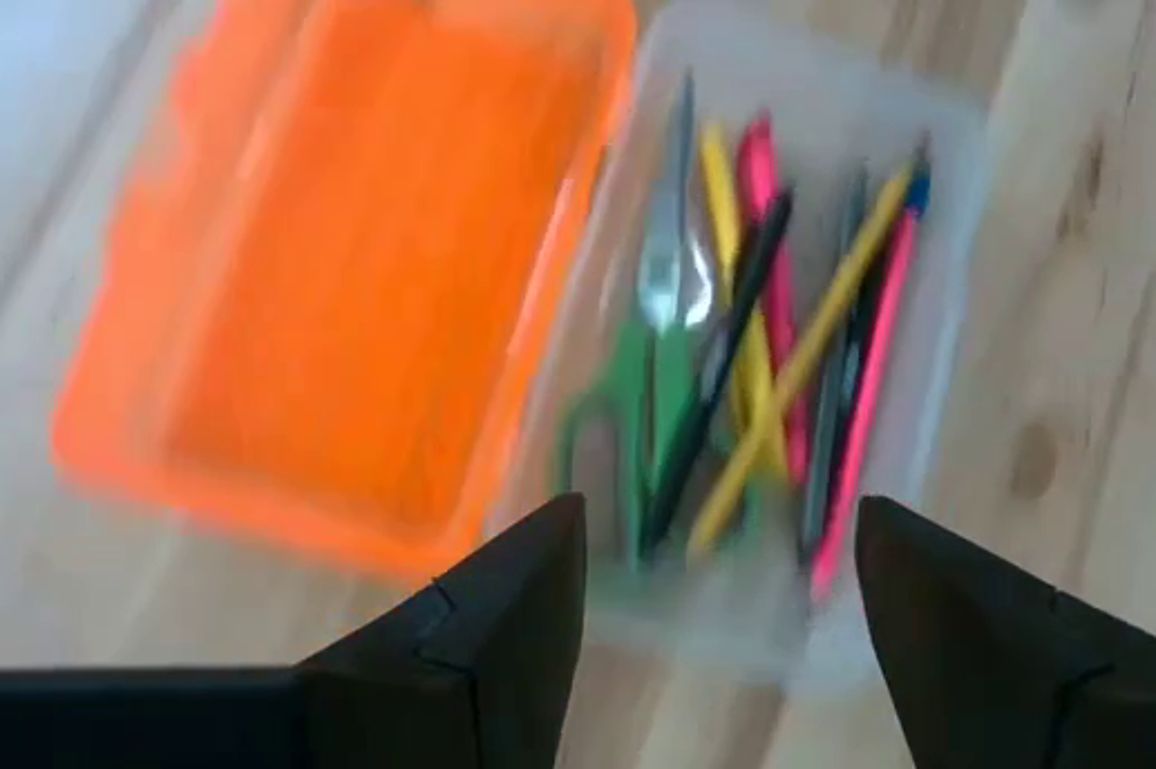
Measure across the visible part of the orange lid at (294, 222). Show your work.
Real size ≈ 16.0 cm
Opposite edges: (138, 174), (556, 304)
Size in the image = √((556 − 138)² + (304 − 174)²) = 438 px
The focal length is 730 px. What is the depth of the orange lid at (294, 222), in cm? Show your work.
Depth = focal length × real size ÷ size in the image = 730 × 16.0 ÷ 438 = 26.7 cm
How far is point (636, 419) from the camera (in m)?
0.259
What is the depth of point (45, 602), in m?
0.242
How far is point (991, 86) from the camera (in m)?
0.307
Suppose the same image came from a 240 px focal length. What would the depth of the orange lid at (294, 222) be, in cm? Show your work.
Depth = focal length × real size ÷ size in the image = 240 × 16.0 ÷ 438 = 8.8 cm
